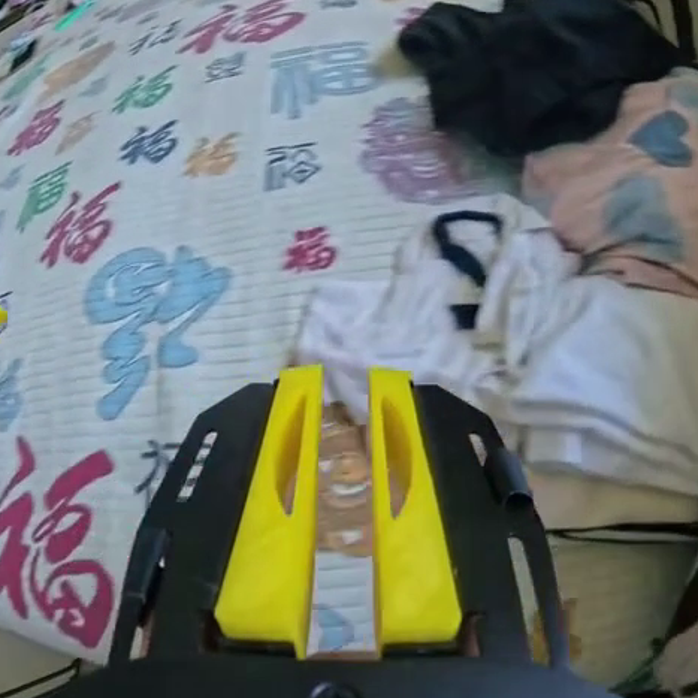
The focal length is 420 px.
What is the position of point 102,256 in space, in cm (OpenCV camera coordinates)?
(-26.0, -10.2, 39.7)

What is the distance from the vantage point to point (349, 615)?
0.250 meters

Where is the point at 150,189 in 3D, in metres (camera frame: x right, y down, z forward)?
(-0.222, -0.182, 0.425)

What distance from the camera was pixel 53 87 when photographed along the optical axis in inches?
24.53

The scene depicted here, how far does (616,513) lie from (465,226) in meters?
0.244

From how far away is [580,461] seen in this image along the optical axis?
223 mm

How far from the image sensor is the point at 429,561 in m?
0.066

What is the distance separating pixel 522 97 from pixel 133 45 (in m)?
0.713

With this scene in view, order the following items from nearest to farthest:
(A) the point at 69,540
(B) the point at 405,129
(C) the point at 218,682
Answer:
(C) the point at 218,682 < (A) the point at 69,540 < (B) the point at 405,129

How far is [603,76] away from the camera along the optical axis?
0.976 feet

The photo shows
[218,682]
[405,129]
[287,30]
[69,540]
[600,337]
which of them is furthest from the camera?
[287,30]

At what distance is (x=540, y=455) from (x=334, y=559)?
0.154 meters

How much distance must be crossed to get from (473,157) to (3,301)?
55.7cm

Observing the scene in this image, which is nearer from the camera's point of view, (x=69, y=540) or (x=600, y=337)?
(x=600, y=337)

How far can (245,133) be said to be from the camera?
1.434 ft

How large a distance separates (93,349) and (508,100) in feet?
1.472

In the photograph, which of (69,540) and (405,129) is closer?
(69,540)

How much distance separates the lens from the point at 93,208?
42.8 cm

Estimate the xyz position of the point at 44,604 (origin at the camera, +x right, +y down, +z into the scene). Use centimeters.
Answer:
(-28.3, 23.0, 28.0)

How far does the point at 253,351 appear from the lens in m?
0.335

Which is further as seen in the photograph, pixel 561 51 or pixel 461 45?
pixel 461 45

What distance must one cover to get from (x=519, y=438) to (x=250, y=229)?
0.967ft

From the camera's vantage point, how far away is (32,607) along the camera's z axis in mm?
280
